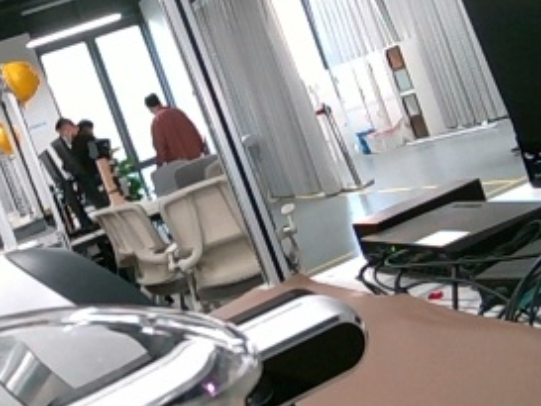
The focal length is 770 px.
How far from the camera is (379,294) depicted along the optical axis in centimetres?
111.1

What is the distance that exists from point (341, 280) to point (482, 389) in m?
0.558

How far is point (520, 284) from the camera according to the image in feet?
2.934

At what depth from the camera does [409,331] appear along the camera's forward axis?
929 millimetres

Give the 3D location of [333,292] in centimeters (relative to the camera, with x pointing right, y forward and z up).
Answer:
(9.4, 120.7, -13.7)

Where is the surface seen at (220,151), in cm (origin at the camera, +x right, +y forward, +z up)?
(-9.0, 137.1, 9.2)

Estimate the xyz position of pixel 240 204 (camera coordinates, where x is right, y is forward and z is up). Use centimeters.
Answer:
(-5.5, 135.8, -0.3)

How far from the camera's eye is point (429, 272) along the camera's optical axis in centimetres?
110.2

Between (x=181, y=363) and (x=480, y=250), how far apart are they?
100.5 cm

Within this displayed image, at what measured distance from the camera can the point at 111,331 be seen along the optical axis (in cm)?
12.7

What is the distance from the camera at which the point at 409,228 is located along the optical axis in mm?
1261

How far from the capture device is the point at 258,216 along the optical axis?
1365 mm

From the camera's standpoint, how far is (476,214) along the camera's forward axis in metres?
1.202

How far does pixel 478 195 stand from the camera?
1.409 metres
